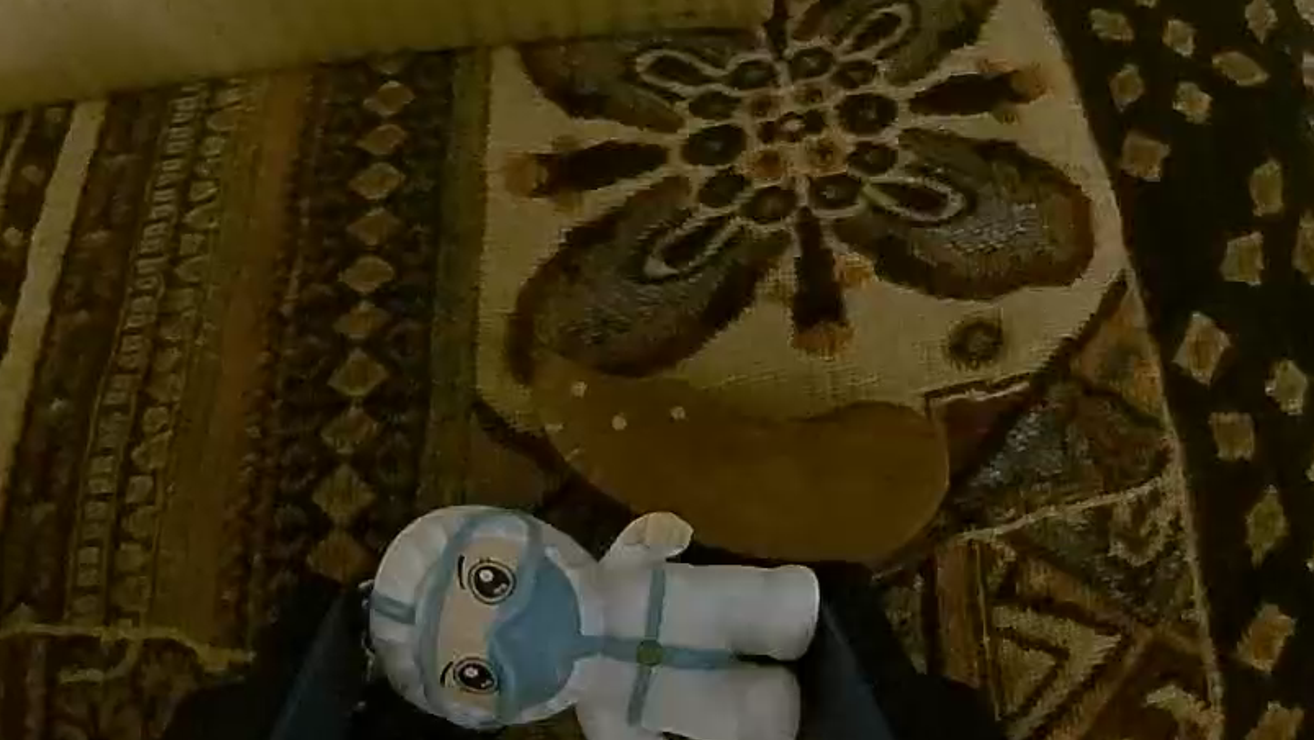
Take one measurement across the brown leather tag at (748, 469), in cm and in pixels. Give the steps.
Actual span: about 5.4 cm
Opposite edges: (549, 444), (945, 495)
Apparent span = sqrt((945 - 549)^2 + (495 - 444)^2) = 399 px
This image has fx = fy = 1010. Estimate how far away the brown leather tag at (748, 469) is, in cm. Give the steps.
Distance = focal length * actual span / apparent span = 1010 * 5.4 / 399 = 13.7 cm
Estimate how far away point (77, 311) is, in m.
0.16
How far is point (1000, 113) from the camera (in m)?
0.15
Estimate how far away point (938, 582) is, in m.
0.12
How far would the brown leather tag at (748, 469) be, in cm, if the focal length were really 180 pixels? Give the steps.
Distance = focal length * actual span / apparent span = 180 * 5.4 / 399 = 2.4 cm
